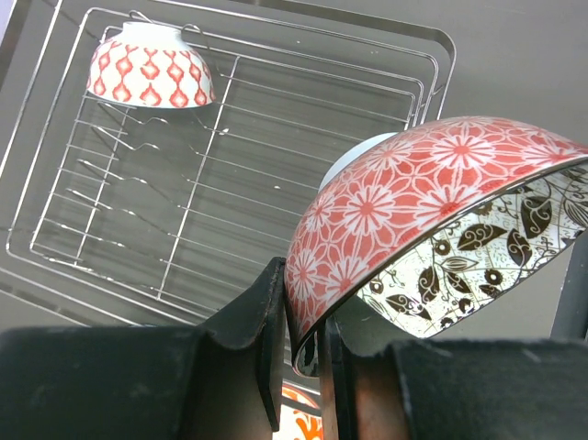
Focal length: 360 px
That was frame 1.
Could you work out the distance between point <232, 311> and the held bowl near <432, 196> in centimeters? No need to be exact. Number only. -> 5
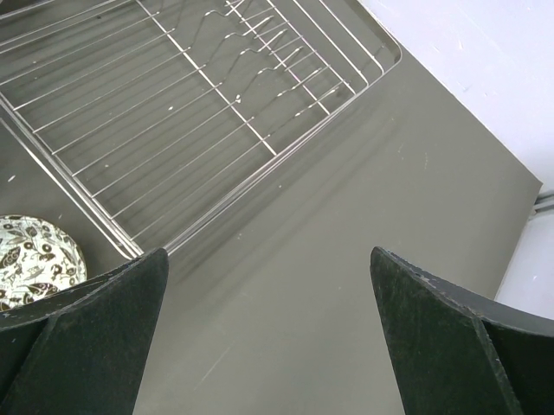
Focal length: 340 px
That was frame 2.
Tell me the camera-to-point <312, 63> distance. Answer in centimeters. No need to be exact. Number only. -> 51
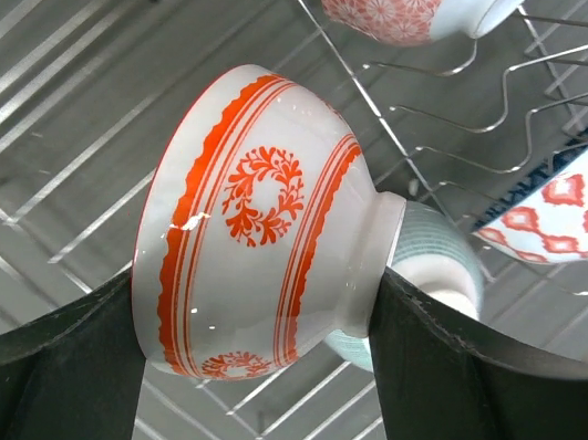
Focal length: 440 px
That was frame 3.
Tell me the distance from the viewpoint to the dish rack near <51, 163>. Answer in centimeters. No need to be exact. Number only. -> 24
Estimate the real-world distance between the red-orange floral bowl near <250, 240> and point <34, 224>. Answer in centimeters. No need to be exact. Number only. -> 19
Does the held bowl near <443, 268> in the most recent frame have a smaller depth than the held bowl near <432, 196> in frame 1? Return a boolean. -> false
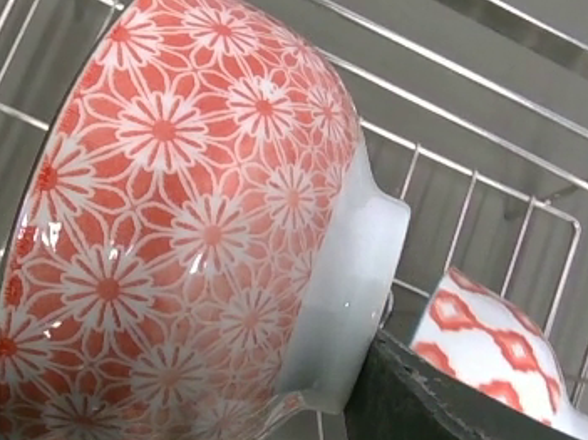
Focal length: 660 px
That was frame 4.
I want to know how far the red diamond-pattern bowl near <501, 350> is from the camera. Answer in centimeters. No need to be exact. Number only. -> 20
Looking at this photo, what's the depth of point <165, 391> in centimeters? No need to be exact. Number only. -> 10
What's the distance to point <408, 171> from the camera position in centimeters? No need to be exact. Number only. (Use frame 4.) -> 33
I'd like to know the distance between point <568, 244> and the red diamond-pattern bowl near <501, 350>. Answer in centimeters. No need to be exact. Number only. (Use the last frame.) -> 17
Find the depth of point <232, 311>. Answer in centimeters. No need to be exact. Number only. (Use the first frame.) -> 9
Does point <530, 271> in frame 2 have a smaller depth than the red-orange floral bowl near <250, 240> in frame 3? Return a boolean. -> false
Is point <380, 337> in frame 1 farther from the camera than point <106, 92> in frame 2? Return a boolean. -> false
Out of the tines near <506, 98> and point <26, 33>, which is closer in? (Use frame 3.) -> point <26, 33>
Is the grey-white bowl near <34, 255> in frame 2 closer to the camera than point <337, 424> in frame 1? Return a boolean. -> false
